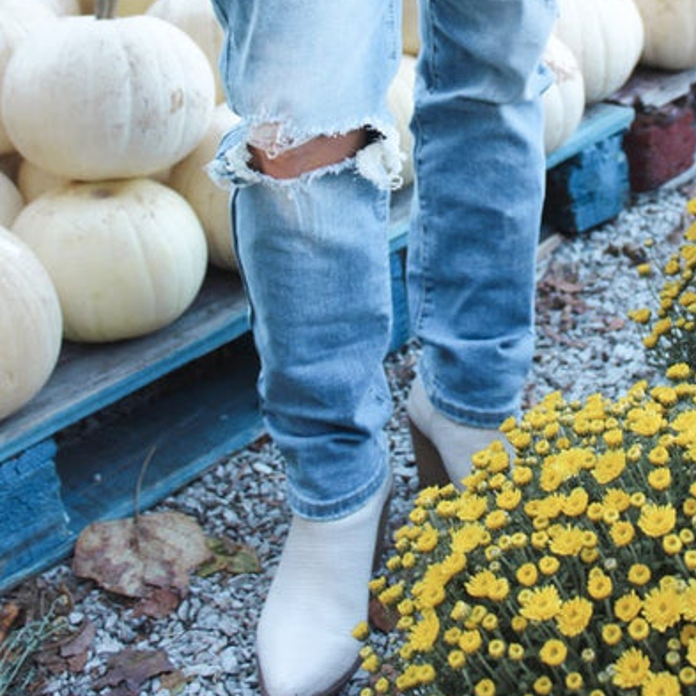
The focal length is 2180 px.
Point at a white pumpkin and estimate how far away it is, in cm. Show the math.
Position in the image: (117, 255)
Opposite edges: (18, 216), (199, 289)
Size in the image = √((199 − 18)² + (289 − 216)²) = 195 px
Actual size ≈ 21.3 cm
Distance = focal length × actual size / size in the image = 2180 × 21.3 / 195 = 238.1 cm
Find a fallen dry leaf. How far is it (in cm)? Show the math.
Position in the image: (142, 556)
Opposite edges: (73, 556), (206, 558)
Size in the image = √((206 − 73)² + (558 − 556)²) = 133 px
Actual size ≈ 13.9 cm
Distance = focal length × actual size / size in the image = 2180 × 13.9 / 133 = 227.8 cm
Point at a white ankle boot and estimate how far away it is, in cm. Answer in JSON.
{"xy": [317, 608], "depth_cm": 208.4}
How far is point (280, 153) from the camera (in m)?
1.898
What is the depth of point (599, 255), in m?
2.893
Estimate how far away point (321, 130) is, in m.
1.896
